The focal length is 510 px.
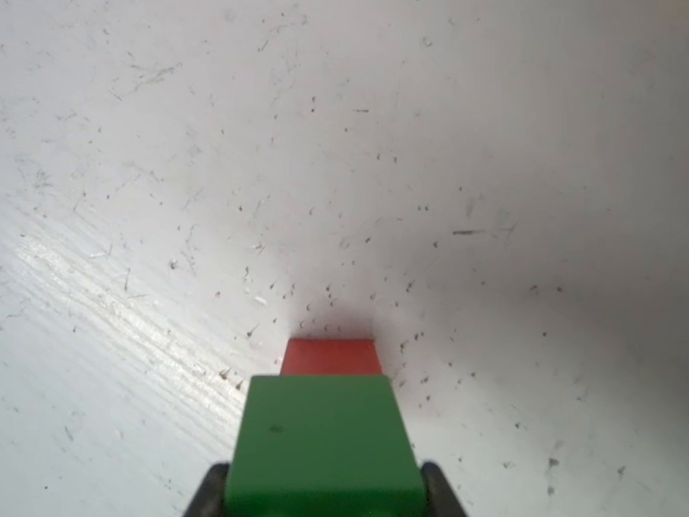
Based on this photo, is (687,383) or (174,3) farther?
(687,383)

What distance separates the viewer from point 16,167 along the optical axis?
182 mm

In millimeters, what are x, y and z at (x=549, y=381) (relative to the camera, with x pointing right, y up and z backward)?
(76, -41, -200)

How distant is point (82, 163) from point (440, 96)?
135 mm

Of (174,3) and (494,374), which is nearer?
(174,3)

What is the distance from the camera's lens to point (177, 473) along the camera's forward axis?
0.651ft

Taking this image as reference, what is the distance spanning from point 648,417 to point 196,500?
0.18 m

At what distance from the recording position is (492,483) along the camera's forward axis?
20.3 cm

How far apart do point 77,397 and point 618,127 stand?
0.22 m

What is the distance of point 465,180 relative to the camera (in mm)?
189

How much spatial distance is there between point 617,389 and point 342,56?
154mm

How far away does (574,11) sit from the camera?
0.601 ft

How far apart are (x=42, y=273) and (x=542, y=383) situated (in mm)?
190

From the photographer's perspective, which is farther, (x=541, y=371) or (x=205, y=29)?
(x=541, y=371)

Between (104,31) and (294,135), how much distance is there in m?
0.08

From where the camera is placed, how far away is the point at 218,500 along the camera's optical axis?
0.09m

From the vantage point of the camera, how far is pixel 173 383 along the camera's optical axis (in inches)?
7.65

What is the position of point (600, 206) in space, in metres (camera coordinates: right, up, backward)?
(0.094, 0.019, -0.192)

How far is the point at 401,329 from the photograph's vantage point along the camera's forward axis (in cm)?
19.5

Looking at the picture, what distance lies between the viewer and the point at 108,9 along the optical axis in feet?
0.58

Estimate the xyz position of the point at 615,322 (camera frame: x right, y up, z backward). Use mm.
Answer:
(100, -21, -198)
